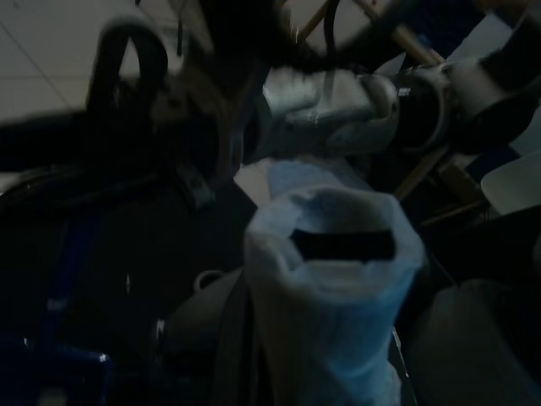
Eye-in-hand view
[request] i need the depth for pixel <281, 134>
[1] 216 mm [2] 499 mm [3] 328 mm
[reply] 1
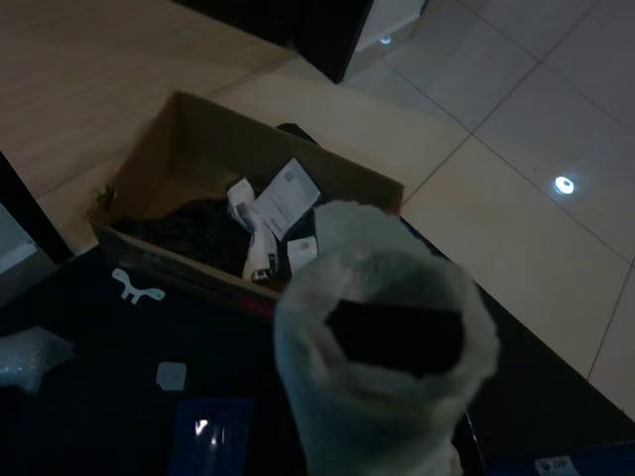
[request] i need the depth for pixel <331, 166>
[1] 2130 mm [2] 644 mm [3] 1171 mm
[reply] 2
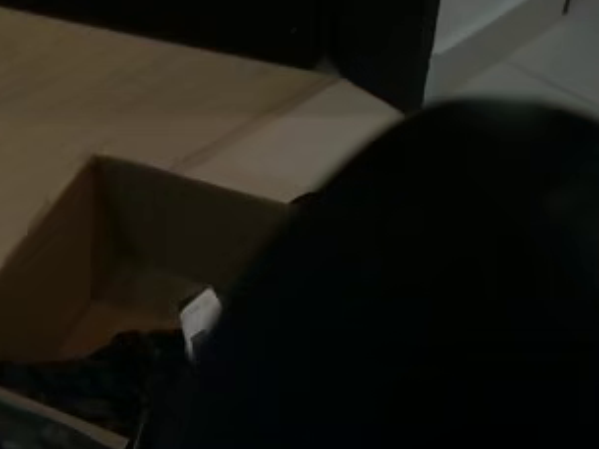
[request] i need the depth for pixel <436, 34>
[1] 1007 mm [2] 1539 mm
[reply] 1
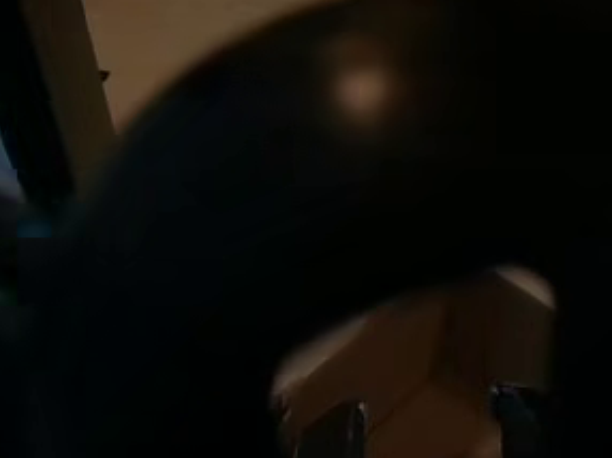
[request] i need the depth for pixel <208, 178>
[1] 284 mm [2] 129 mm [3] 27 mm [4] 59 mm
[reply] 4
